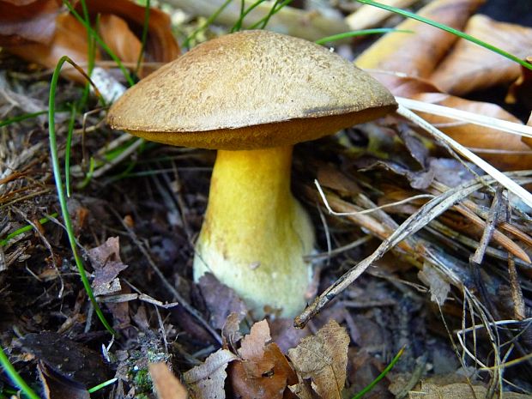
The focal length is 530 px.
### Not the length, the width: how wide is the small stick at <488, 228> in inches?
0.1in.

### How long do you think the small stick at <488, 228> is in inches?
0.8in.

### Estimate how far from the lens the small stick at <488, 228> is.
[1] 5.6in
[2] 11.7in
[1] 5.6in

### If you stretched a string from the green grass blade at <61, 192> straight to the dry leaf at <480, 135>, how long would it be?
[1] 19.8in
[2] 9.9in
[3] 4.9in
[3] 4.9in

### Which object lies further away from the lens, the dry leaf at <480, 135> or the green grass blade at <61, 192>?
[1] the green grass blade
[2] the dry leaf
[2] the dry leaf

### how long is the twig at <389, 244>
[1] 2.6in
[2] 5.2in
[1] 2.6in

